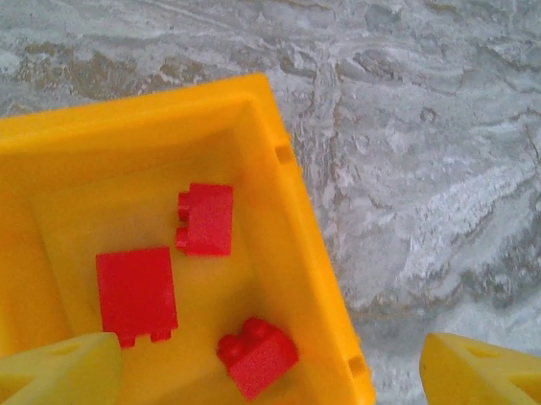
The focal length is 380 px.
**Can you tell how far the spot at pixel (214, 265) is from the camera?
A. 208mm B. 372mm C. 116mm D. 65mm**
A

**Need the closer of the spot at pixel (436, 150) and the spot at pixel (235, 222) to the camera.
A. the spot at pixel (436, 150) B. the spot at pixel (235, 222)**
B

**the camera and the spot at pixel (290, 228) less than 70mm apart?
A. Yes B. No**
B

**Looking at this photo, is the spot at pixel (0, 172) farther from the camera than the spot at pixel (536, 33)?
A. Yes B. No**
B

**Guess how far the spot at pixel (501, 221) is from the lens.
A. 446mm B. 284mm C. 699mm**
B

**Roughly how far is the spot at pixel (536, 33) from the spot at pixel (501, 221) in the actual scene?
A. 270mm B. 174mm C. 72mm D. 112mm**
B

